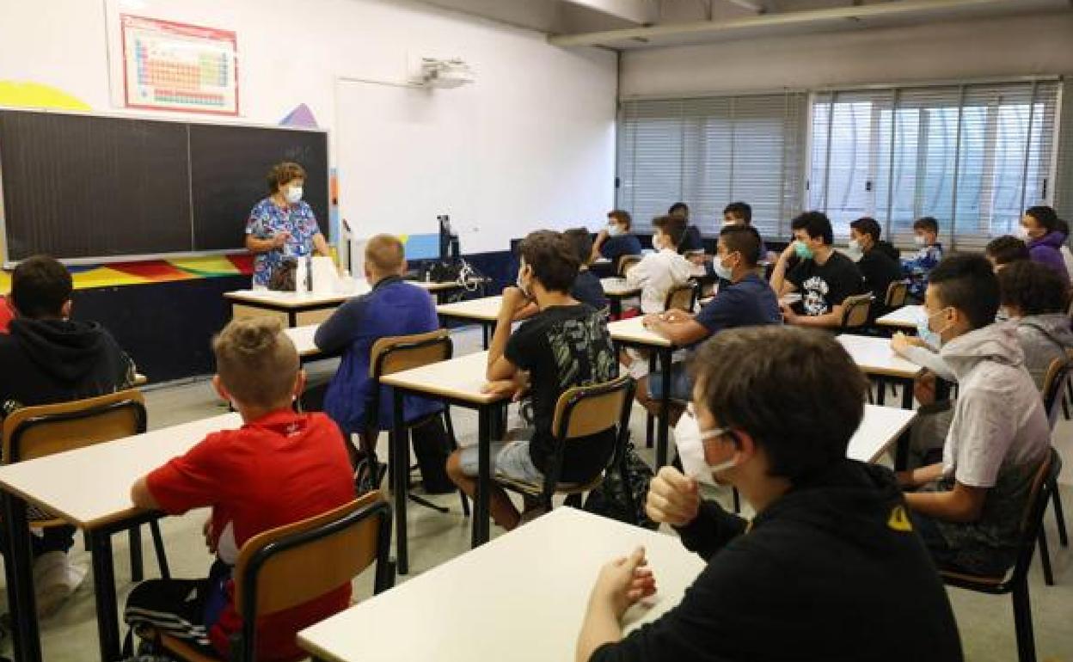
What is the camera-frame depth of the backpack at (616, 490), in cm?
316.6
